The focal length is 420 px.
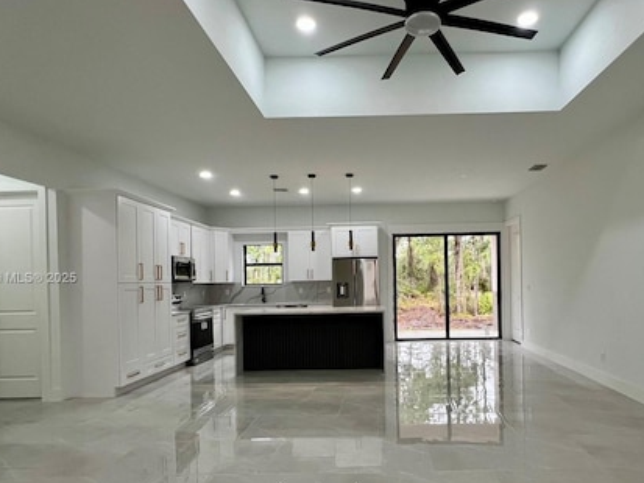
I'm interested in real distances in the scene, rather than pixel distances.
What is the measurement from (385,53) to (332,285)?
4.83 metres

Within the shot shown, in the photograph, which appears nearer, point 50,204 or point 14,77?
point 14,77

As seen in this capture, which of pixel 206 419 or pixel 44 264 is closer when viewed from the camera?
pixel 206 419

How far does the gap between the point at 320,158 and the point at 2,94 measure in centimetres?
303

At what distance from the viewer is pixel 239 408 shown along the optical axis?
417 centimetres

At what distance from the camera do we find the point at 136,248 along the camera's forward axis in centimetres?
558

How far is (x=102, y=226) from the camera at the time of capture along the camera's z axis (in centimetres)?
524

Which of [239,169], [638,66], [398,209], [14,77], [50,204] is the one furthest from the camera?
[398,209]

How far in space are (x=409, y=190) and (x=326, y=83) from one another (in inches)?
143

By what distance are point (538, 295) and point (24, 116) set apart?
7008 mm

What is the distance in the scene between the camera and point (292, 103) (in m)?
4.17

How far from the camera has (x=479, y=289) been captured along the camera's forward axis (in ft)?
27.5

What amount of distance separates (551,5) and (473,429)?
136 inches

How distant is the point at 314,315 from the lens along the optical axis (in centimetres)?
578

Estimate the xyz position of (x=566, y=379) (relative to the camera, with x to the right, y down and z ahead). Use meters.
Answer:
(3.01, 1.69, 4.62)

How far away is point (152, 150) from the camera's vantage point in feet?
17.6

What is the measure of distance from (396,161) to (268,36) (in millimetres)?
2332

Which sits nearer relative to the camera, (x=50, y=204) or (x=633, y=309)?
(x=633, y=309)

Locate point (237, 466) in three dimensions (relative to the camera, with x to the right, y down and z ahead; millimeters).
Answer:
(-553, 1534, 2792)

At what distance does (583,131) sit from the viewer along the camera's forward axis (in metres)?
4.36

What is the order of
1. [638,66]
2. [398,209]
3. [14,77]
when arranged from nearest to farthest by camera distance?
[638,66], [14,77], [398,209]

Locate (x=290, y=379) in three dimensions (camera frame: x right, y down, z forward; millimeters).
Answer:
(-373, 1819, 5396)

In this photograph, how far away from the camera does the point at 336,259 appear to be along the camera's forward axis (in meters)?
7.99
